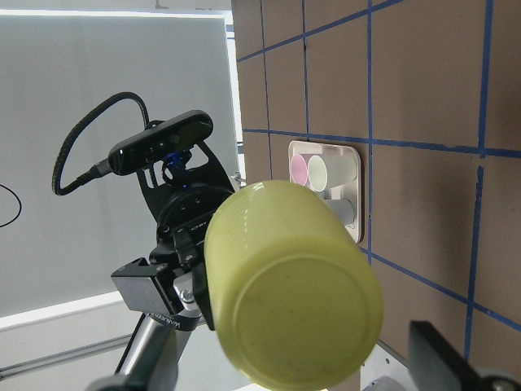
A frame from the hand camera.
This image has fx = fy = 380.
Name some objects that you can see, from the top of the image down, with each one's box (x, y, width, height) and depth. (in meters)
- white tray: [288, 141, 74, 102], 0.828 m
- white cup: [308, 155, 49, 36], 0.761 m
- white cup: [324, 200, 32, 26], 0.818 m

